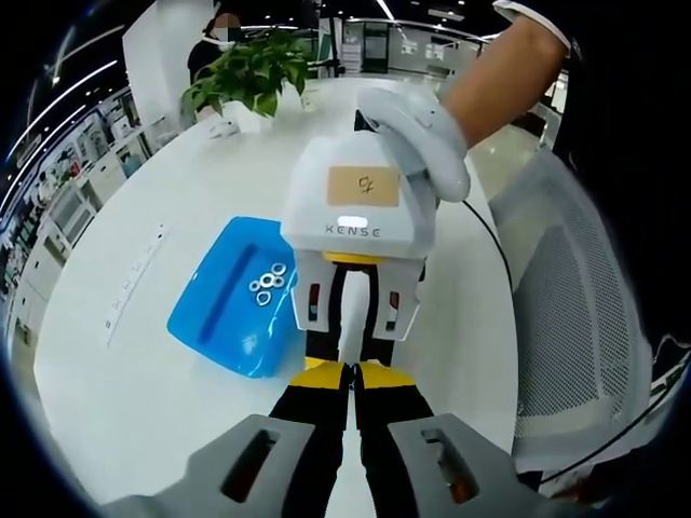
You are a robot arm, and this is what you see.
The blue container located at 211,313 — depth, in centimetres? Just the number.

23.3

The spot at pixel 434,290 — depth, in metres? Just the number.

0.260

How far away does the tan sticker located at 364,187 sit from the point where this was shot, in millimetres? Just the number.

77

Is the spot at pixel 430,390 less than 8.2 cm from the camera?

no

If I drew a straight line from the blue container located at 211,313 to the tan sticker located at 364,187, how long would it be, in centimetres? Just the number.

24.9

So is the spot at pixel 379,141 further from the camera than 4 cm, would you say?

yes

